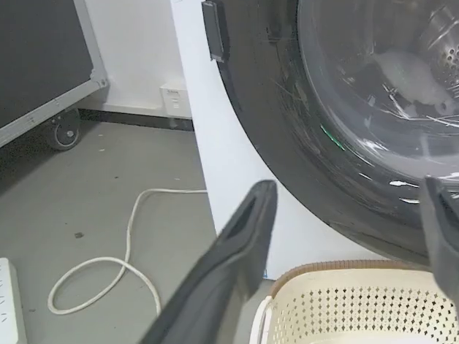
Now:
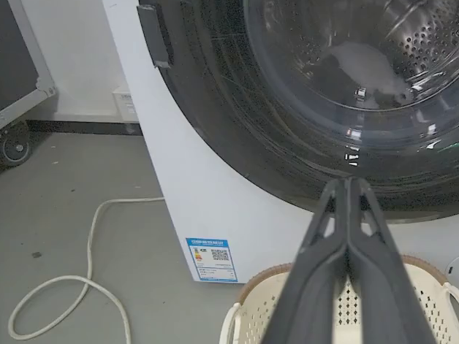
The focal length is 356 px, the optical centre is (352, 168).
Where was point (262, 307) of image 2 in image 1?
[291, 303]
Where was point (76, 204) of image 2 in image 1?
[119, 190]
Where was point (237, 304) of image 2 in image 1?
[269, 298]
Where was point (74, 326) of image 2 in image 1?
[110, 306]
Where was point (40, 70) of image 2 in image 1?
[95, 62]
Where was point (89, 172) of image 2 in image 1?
[133, 160]
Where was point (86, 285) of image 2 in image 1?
[123, 268]
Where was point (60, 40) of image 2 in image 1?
[116, 35]
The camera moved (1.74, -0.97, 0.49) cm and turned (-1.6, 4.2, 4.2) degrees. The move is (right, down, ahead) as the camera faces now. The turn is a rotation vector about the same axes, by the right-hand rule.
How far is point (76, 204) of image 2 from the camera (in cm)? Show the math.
In image 1: (119, 190)
Lens distortion: too large to triangulate
Depth: about 84.1 cm
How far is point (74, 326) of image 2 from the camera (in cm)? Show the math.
In image 1: (110, 306)
Lens distortion: too large to triangulate
Depth: about 58.7 cm
